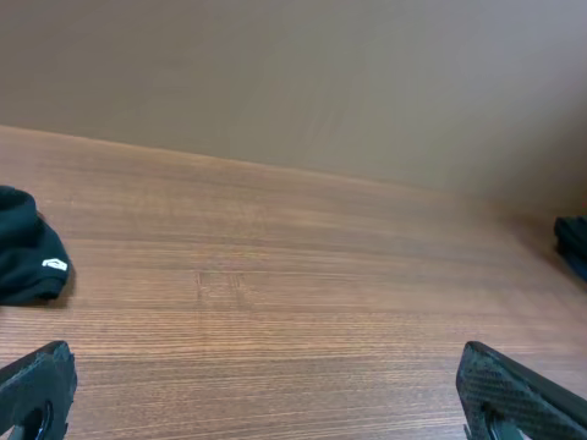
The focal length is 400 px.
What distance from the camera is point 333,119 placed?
0.625 m

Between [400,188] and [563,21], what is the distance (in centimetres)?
34.6

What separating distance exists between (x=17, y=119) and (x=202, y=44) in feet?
0.870

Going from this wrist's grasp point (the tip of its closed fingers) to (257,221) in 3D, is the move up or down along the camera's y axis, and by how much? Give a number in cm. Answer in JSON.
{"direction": "up", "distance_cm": 3.2}

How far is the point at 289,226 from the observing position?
1.642ft

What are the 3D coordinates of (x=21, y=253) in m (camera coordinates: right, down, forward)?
(-0.217, 0.027, 0.302)

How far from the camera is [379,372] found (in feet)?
1.105

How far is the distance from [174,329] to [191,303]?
3.3 cm

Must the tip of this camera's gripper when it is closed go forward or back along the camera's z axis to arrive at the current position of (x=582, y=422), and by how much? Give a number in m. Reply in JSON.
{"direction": "back", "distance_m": 0.033}

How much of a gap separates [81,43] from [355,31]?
1.177 feet

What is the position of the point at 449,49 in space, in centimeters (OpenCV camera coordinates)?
(23.2, -25.5, 60.5)

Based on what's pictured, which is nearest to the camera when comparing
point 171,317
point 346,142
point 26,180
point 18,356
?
point 18,356

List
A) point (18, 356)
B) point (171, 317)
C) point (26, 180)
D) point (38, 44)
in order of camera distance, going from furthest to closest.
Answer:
point (38, 44), point (26, 180), point (171, 317), point (18, 356)

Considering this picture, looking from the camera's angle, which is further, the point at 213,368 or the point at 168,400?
the point at 213,368

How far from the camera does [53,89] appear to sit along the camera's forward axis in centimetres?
49.4

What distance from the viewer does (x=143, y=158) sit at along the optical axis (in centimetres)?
54.1

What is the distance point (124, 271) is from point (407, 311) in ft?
0.938

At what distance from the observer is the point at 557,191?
33.77 inches

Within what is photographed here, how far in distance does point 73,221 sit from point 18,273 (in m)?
0.106

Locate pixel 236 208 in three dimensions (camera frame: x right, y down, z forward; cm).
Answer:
(-7.2, -1.5, 49.8)

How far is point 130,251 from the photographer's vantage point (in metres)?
0.372

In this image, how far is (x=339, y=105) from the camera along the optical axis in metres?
0.614

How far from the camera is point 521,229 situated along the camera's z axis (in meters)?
0.735

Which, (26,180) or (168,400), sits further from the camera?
(26,180)

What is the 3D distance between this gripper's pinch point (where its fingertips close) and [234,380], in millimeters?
212

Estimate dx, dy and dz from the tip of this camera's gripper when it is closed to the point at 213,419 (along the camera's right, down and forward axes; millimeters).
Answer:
(-46, 97, 161)

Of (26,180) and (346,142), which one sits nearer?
(26,180)
